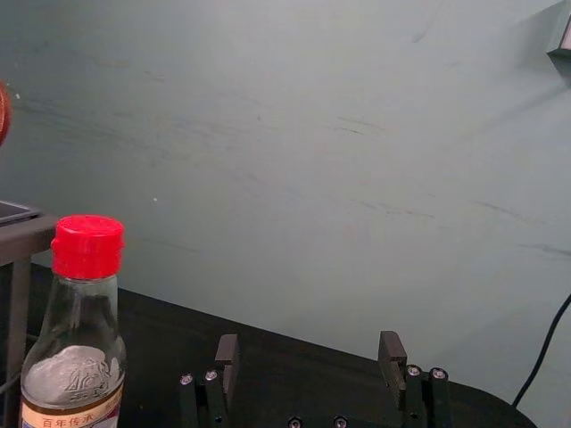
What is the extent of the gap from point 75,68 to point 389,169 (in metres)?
0.65

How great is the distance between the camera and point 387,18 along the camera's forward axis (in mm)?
607

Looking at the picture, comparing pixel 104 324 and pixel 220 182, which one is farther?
pixel 220 182

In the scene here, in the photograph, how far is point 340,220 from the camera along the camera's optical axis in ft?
2.26

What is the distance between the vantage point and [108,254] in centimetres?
16.6

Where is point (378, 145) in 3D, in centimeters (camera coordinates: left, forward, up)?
(-17.5, 65.3, 12.9)

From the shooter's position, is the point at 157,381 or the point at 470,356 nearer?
the point at 157,381

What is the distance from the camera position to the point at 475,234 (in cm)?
66.7

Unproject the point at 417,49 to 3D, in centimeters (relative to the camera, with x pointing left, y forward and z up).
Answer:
(-23.3, 61.3, 29.1)

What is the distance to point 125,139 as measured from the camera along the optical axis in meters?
0.71

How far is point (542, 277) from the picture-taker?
0.67m

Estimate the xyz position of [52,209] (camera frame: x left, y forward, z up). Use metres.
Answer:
(0.507, 0.759, 0.013)

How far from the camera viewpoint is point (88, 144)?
718mm

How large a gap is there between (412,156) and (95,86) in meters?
0.63

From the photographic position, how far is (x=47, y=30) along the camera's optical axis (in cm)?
68.1

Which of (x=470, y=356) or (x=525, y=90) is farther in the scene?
(x=470, y=356)

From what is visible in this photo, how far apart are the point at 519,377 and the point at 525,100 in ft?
1.81

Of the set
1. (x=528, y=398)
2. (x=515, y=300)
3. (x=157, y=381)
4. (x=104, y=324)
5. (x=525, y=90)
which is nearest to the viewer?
(x=104, y=324)

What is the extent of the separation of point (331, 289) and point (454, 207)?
0.29 m

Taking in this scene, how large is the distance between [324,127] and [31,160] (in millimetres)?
621

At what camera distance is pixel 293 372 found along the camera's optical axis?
365 mm

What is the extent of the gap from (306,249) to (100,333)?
1.810 ft

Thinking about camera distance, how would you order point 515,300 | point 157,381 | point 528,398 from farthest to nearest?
point 528,398
point 515,300
point 157,381
